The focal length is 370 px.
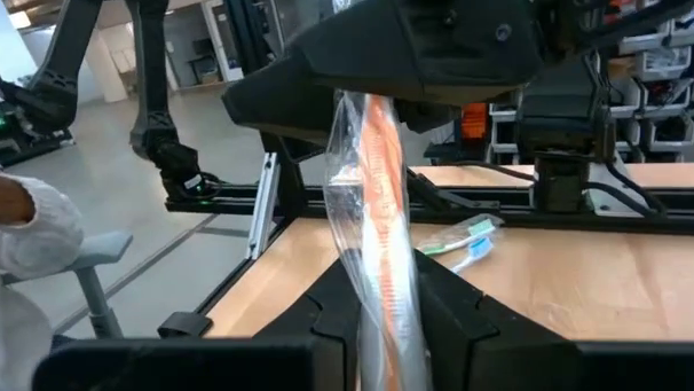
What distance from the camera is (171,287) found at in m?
1.95

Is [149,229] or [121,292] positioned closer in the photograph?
[121,292]

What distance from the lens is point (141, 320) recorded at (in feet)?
5.71

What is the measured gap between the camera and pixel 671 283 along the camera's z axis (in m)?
0.33

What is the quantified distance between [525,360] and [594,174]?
1.538ft

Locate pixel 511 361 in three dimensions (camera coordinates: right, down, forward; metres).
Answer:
(0.021, 0.022, 0.048)

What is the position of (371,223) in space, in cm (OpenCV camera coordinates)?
(0.6, 0.7, 8.8)

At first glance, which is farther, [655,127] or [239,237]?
[239,237]

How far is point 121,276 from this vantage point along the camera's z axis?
2099 millimetres

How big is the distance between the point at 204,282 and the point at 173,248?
0.55 meters

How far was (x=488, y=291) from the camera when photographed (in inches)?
14.14

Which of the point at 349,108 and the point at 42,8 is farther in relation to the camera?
the point at 42,8

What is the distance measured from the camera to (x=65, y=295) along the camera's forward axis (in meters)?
2.02

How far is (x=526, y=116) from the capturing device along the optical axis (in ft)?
1.26

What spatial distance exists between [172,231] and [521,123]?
2.59 meters

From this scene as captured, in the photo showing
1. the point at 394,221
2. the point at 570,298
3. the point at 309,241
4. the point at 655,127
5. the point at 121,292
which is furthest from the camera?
the point at 121,292

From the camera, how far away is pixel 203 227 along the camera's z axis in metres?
2.51

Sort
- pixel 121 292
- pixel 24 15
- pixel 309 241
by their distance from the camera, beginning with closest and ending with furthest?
pixel 309 241 < pixel 121 292 < pixel 24 15

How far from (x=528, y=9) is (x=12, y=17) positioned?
552.5 centimetres

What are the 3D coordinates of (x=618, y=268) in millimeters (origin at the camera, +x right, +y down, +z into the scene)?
(262, 71, 354)

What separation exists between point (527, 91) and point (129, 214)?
125.43 inches

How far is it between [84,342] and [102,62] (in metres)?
5.79

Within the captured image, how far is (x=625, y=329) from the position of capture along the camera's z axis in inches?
11.61
